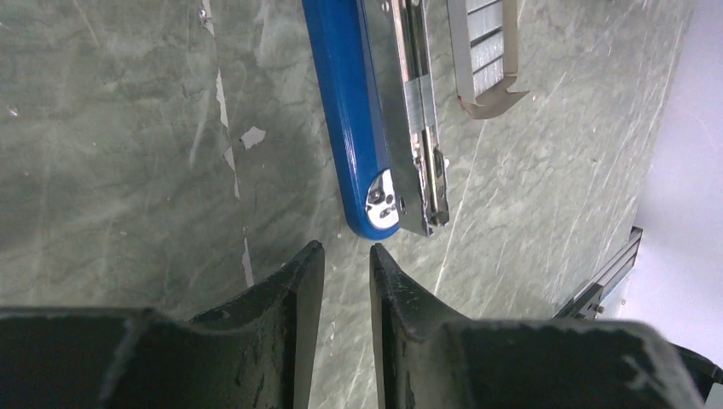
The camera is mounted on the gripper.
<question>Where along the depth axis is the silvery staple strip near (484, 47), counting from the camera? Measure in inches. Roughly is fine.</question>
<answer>~7 inches</answer>
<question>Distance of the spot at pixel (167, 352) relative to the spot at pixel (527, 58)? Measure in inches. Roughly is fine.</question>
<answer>~10 inches</answer>
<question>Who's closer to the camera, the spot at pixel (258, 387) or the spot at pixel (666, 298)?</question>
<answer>the spot at pixel (258, 387)</answer>
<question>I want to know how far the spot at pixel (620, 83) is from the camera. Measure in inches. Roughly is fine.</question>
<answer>~14 inches</answer>
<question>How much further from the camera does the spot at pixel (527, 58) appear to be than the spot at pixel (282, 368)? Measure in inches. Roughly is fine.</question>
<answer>~6 inches</answer>
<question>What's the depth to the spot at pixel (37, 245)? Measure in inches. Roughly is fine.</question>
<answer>~4 inches</answer>
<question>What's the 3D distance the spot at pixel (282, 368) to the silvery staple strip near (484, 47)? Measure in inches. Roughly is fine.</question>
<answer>~7 inches</answer>
